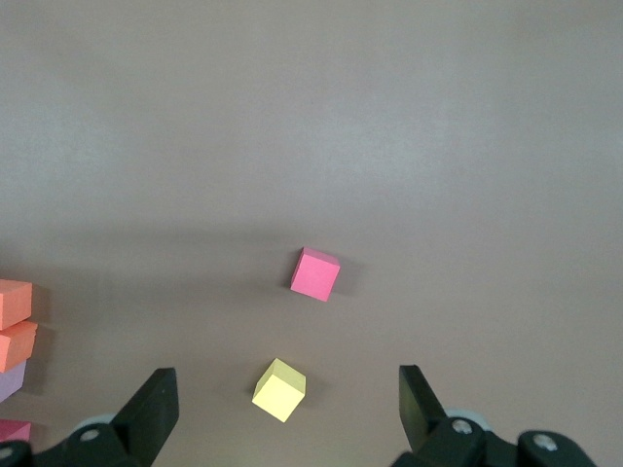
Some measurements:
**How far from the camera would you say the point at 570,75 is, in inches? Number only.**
23.1

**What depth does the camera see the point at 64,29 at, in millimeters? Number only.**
578

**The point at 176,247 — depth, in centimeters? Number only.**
62.3

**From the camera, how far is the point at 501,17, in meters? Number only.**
0.577

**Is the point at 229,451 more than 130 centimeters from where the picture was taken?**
Nope.

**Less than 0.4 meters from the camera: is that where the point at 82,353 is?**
Nope.

